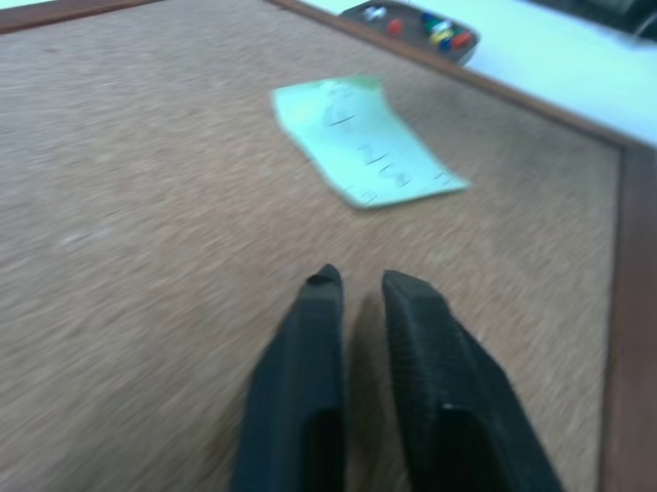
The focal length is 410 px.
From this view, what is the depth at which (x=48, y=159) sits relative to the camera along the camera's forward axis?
12.3 cm

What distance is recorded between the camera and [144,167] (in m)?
0.13

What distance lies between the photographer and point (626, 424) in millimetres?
101

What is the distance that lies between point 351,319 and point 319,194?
50mm

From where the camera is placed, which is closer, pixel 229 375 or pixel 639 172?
pixel 229 375

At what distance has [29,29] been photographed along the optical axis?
175mm

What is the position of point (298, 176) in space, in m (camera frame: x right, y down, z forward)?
(-0.011, -0.025, 0.142)

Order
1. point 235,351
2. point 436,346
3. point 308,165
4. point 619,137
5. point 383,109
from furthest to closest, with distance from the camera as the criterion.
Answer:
point 619,137 → point 383,109 → point 308,165 → point 235,351 → point 436,346

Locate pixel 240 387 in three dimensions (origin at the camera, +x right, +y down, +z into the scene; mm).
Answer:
(-19, 30, 87)

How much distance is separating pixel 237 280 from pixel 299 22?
0.21 m

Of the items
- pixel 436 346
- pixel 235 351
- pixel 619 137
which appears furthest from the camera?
pixel 619 137

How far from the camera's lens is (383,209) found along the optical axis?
13.9 cm

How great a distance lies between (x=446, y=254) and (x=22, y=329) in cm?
11.4

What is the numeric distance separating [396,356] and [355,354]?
19mm

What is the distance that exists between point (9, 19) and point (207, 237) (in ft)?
0.50

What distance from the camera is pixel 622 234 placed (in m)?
0.16

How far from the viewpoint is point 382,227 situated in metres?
0.13

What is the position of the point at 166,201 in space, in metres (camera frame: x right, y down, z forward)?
(-0.049, -0.014, 0.121)

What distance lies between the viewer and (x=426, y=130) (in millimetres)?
185

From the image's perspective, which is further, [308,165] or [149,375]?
[308,165]

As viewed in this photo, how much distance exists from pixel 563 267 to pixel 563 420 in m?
0.06

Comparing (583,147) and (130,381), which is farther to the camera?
(583,147)

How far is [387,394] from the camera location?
0.09m
